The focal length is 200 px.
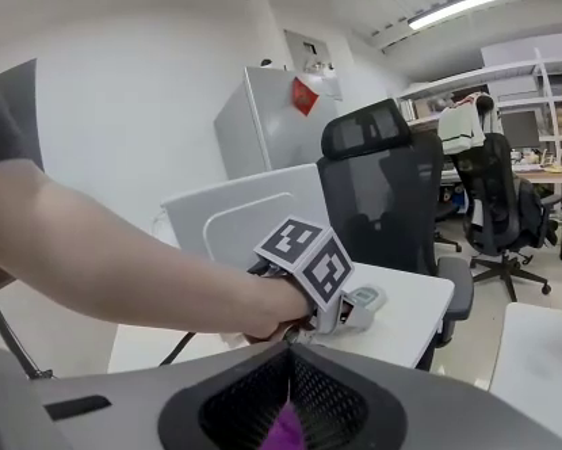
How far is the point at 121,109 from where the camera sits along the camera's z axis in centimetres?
92.0

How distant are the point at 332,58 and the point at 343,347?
207.4cm

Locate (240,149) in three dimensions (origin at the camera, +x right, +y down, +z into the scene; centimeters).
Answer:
(-21.0, -38.8, 101.9)

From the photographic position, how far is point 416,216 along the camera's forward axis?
1.991 feet

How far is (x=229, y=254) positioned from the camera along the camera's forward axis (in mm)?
307

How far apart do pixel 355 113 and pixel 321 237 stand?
73.8cm

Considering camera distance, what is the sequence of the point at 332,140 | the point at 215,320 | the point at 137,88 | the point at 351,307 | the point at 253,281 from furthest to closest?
the point at 137,88 → the point at 332,140 → the point at 351,307 → the point at 253,281 → the point at 215,320

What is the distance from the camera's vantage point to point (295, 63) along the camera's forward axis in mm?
1293

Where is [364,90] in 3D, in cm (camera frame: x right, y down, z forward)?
(99.8, -165.4, 213.6)

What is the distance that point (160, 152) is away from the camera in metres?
1.060

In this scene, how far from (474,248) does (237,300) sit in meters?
1.543

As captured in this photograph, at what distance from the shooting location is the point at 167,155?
1.080 m

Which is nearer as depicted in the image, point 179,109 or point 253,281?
point 253,281

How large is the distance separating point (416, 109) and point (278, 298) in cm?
322.4

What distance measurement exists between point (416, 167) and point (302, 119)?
0.554 metres

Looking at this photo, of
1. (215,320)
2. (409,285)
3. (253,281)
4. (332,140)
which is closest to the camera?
(215,320)

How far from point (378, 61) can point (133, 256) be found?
3.667 metres

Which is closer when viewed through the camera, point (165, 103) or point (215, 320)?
point (215, 320)

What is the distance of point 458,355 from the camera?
0.750 m

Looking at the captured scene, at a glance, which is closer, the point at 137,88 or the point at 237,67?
the point at 137,88

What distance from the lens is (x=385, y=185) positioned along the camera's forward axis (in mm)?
682

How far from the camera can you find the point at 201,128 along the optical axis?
3.860 ft

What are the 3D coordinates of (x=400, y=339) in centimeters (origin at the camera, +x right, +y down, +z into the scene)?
(16.4, 15.7, 23.2)
